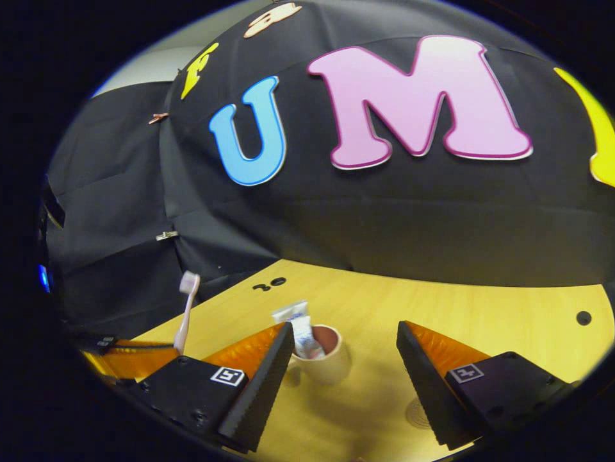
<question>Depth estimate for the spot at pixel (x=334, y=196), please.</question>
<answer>The range from the camera to the spot at pixel (x=334, y=196) is 44.1 cm.</answer>
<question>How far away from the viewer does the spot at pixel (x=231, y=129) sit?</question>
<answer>The range from the camera to the spot at pixel (x=231, y=129) is 48.3 cm.</answer>
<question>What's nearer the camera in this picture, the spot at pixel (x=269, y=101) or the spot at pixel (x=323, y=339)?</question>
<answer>Comparing how far the spot at pixel (x=269, y=101) and the spot at pixel (x=323, y=339) are from the camera, the nearer is the spot at pixel (x=323, y=339).</answer>
